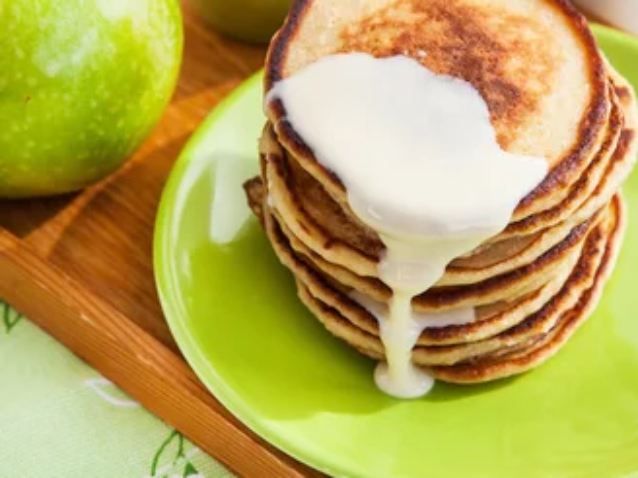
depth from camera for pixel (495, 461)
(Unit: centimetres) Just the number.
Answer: 53.8
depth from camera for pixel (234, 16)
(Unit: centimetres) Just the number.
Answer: 66.5
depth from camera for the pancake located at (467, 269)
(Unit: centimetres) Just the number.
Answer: 53.8
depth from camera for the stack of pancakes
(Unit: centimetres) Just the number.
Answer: 55.4
